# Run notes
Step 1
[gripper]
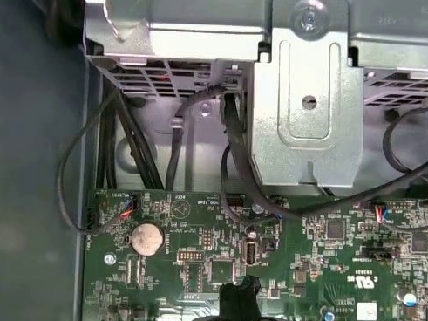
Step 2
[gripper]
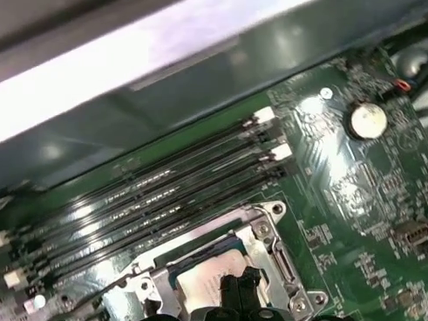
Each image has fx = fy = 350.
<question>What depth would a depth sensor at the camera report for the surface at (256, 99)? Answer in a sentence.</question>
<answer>It's 7.6 inches away.</answer>
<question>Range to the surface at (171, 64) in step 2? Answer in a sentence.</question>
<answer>It's 3.2 inches away.</answer>
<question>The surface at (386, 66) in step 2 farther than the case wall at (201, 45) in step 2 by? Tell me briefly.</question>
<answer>Around 4.6 inches, I think.</answer>
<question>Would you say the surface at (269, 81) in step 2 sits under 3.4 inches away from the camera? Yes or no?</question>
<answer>no</answer>
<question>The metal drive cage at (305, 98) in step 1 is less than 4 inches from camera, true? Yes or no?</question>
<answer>no</answer>
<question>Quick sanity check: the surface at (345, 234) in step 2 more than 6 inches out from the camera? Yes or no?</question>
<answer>yes</answer>
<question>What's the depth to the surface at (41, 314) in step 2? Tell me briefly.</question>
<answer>Close to 7.5 inches.</answer>
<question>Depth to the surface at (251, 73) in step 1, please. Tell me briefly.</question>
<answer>Roughly 6.0 inches.</answer>
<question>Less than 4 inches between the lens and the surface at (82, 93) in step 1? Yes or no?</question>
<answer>no</answer>
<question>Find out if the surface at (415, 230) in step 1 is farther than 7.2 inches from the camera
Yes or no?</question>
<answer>yes</answer>
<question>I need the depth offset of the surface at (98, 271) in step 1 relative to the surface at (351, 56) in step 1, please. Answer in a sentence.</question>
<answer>It's 2.7 inches deeper.</answer>
